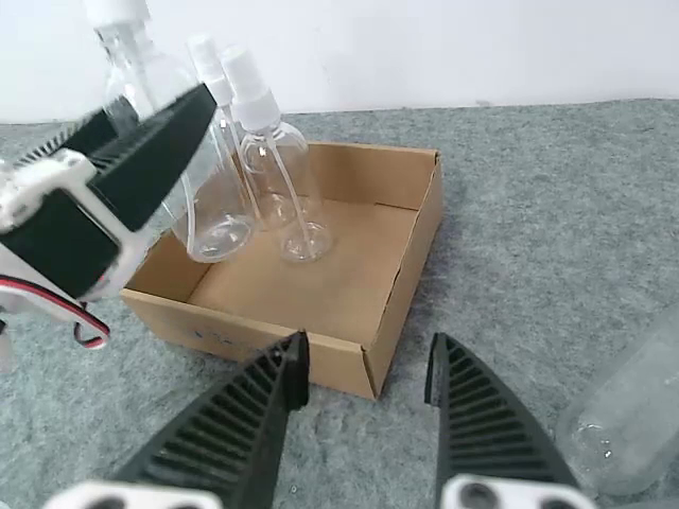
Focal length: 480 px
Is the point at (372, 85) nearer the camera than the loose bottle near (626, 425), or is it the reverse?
The loose bottle near (626, 425).

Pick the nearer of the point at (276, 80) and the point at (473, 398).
The point at (473, 398).

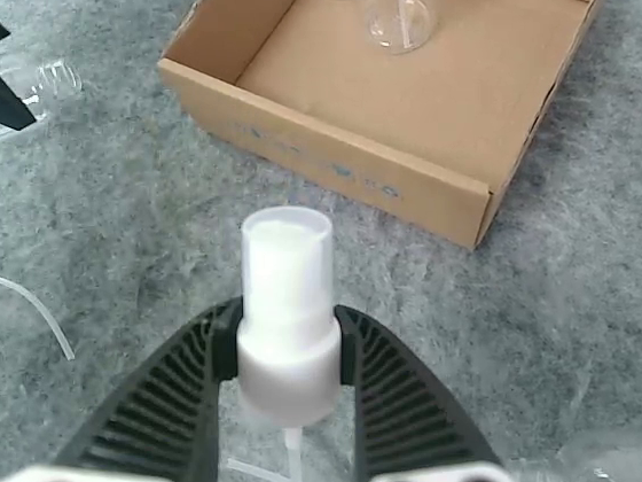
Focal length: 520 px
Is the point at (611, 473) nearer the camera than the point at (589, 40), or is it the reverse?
The point at (611, 473).

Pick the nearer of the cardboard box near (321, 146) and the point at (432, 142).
The cardboard box near (321, 146).

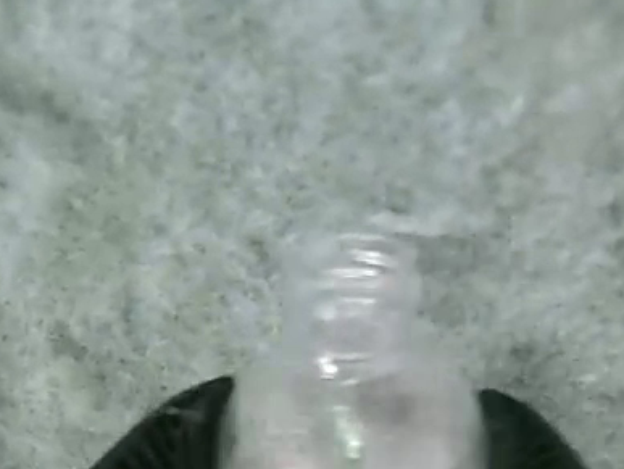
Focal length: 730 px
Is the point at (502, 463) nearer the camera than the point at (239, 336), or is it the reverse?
The point at (502, 463).

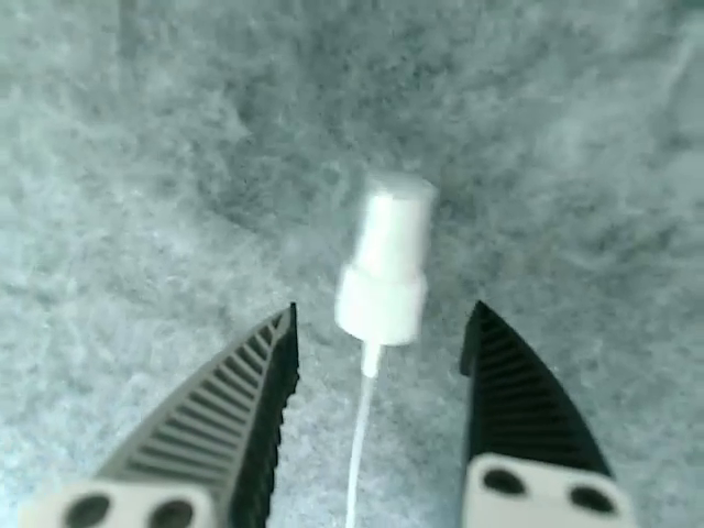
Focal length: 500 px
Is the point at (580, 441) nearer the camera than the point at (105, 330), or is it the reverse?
The point at (580, 441).

